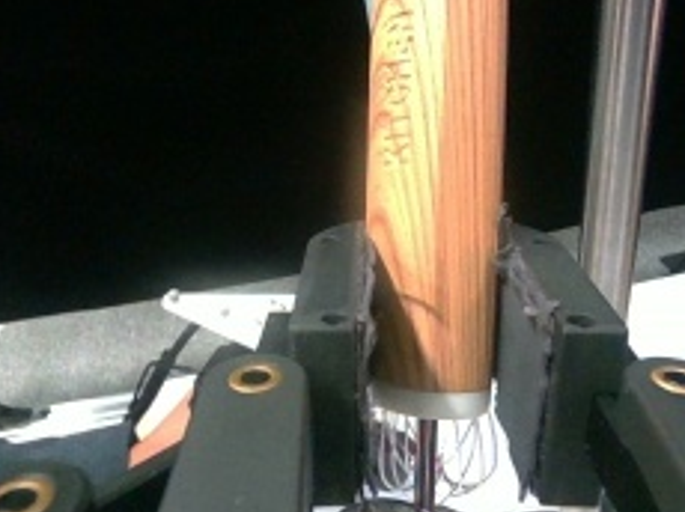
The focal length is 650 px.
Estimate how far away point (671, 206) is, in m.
1.591
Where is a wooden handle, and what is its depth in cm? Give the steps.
Position in the image: (439, 7)
Opposite edges: (371, 153), (502, 157)
Span in pixels = sqrt((502 - 371)^2 + (157 - 153)^2) = 131 px
Physical span ≈ 2.0 cm
Depth = focal length * physical span / span in pixels = 650 * 2.0 / 131 = 9.9 cm
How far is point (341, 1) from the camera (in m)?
1.209
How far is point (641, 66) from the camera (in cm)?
17.5
